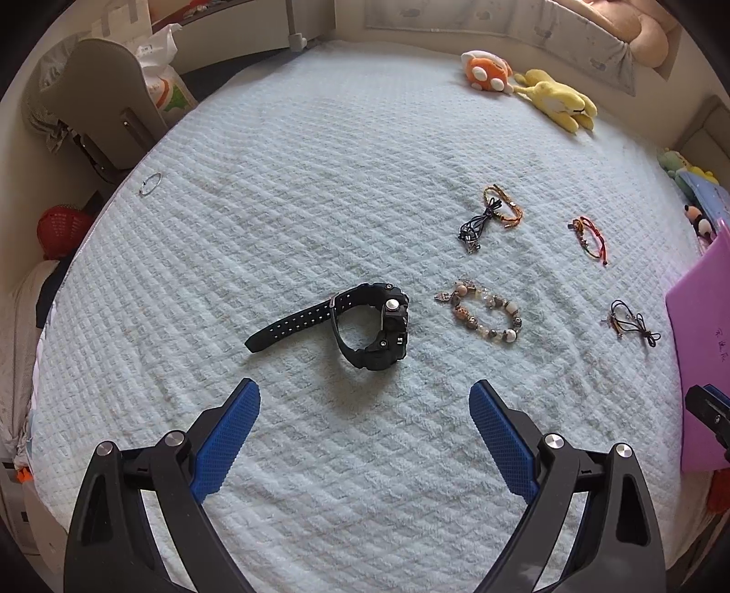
If you measured from the camera, would the surface at <176, 186> or the surface at <152, 397> be closer?
Answer:
the surface at <152, 397>
Kindly provide the distance between the surface at <405, 298> and the surface at <410, 185>.
Answer:
0.177 meters
the depth at the surface at <405, 298>?
Answer:
0.206 meters
